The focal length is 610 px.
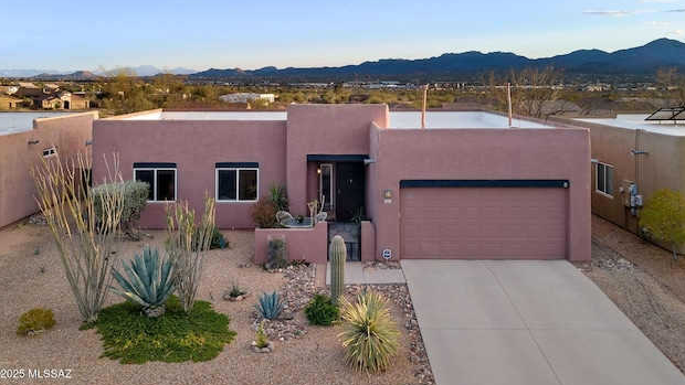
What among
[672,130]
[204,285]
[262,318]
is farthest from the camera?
[672,130]

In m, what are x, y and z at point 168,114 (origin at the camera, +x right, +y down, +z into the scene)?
(-7.06, -3.18, 24.58)

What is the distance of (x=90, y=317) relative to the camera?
35.3 ft

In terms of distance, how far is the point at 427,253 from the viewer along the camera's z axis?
15.4m

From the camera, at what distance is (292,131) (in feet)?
60.6

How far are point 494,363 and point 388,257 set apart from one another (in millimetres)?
6000

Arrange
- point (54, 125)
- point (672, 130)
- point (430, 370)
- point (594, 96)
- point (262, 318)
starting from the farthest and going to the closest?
point (594, 96)
point (54, 125)
point (672, 130)
point (262, 318)
point (430, 370)

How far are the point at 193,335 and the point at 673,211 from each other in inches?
459

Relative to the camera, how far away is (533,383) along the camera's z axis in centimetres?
887

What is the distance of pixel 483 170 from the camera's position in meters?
15.3

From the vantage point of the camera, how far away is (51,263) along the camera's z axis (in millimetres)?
14996

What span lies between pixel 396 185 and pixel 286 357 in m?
6.81

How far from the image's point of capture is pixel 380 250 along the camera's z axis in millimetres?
15380

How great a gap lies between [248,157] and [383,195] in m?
5.47

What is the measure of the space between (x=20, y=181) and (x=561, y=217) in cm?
1707

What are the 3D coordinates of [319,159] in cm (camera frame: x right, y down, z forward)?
(-69, -101, 1847)

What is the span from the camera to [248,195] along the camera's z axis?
18.8m

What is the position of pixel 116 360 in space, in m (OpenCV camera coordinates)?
(-3.51, 2.61, 9.41)

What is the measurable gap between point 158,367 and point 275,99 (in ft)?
170

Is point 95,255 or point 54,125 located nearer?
point 95,255

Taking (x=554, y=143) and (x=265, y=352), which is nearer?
(x=265, y=352)

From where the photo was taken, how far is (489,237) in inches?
607

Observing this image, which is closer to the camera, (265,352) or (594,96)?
(265,352)
